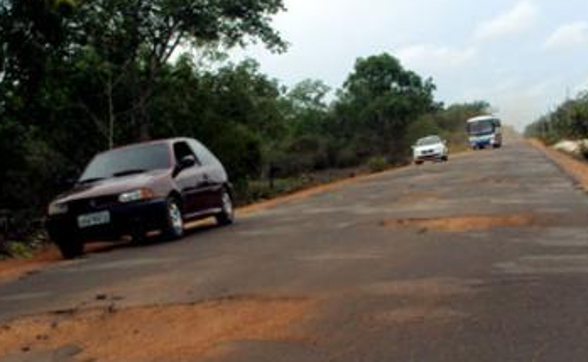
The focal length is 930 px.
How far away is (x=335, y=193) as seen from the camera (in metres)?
25.8

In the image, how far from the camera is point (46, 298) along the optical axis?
30.0 feet

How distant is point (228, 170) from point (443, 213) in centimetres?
2149

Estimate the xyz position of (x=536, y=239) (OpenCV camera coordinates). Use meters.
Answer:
(2.94, 0.71, 11.12)

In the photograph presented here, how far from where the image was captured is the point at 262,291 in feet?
27.7

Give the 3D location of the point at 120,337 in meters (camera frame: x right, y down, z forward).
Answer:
(-1.28, 1.15, 6.84)

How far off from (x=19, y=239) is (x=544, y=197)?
10.4 metres

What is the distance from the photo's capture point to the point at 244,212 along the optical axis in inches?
852

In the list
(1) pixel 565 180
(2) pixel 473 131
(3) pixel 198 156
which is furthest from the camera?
(2) pixel 473 131

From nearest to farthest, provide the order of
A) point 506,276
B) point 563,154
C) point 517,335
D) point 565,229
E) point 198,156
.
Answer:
point 517,335 → point 506,276 → point 565,229 → point 198,156 → point 563,154

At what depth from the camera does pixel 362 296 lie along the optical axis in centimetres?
778

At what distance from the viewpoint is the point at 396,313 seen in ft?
22.8

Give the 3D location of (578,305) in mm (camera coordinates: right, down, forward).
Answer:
(2146, 935, 6893)

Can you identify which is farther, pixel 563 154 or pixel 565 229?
pixel 563 154

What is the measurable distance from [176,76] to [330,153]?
149ft

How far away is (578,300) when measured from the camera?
7095 mm

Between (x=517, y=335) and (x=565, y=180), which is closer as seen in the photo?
(x=517, y=335)

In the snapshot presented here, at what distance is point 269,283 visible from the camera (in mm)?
8924

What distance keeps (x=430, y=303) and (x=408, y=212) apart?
9.14m

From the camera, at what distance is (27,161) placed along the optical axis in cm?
2336

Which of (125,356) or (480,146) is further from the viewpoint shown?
(480,146)

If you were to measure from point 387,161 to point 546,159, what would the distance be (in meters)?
25.0

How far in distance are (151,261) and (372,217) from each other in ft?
17.3
